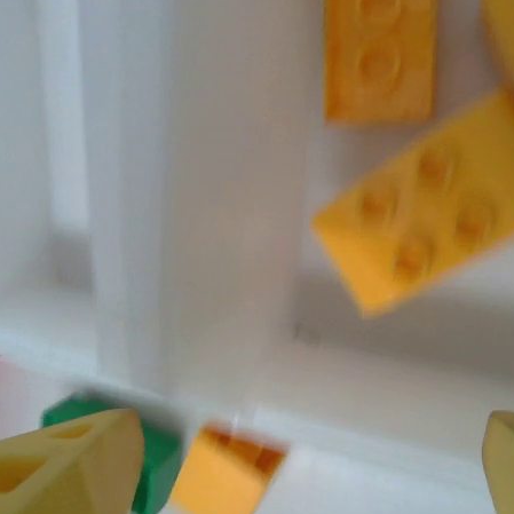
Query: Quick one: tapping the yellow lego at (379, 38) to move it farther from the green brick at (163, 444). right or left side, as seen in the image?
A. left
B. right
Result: A
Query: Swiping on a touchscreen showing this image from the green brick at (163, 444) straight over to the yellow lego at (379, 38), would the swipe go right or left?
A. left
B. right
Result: B
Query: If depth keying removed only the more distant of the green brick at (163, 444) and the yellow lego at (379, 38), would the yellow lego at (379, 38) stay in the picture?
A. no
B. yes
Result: B
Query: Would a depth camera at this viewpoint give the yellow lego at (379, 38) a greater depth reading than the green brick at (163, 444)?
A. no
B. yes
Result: A
